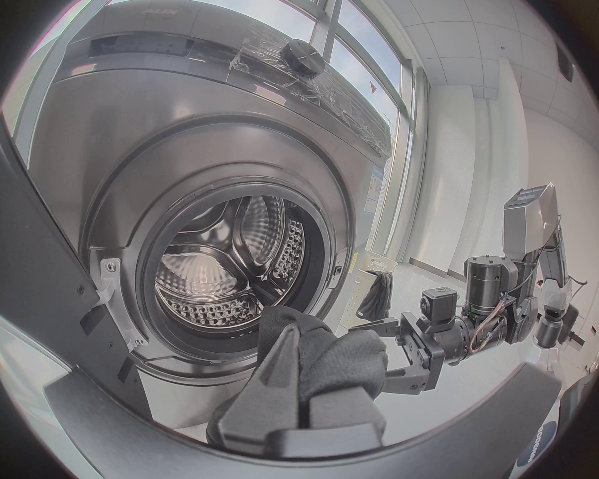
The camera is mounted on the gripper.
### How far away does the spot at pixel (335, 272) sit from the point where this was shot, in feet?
1.2 feet.

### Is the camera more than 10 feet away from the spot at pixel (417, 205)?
No.

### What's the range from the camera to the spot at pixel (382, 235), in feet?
6.3 feet.

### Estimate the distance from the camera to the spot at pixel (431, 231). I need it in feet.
5.9 feet.

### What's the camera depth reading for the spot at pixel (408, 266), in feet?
6.6 feet.

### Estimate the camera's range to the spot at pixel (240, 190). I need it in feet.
0.6 feet.

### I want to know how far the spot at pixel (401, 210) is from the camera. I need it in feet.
6.1 feet.

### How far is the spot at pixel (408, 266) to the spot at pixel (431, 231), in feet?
1.9 feet.

